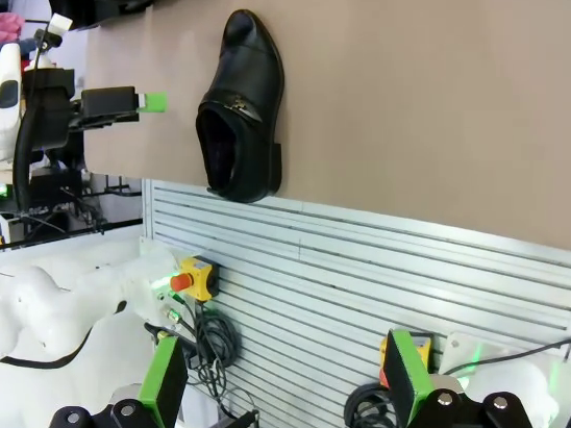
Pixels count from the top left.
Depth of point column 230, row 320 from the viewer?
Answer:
about 836 millimeters
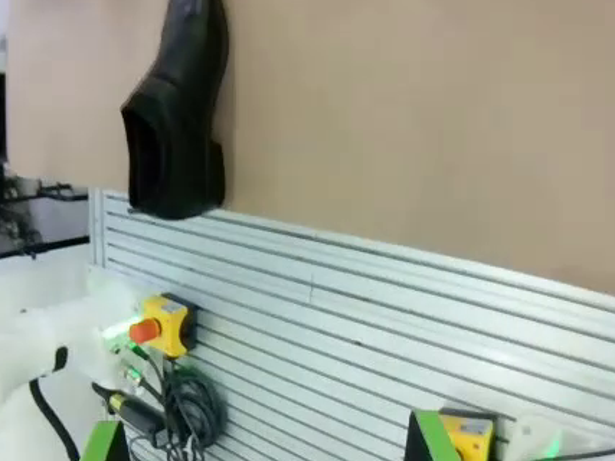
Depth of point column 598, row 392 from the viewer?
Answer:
about 474 millimeters
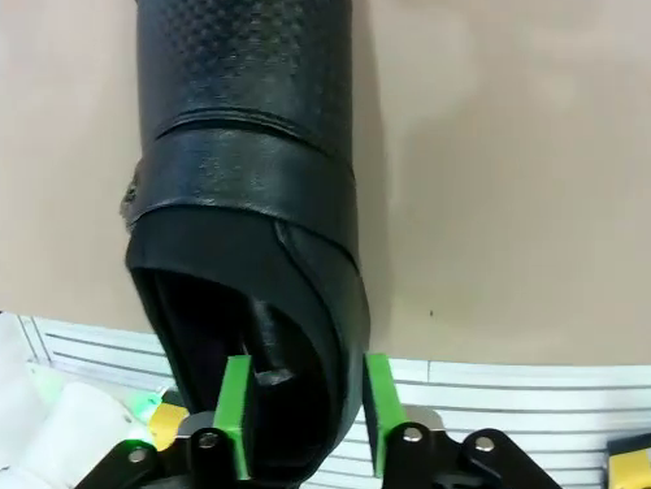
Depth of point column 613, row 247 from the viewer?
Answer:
about 184 millimeters
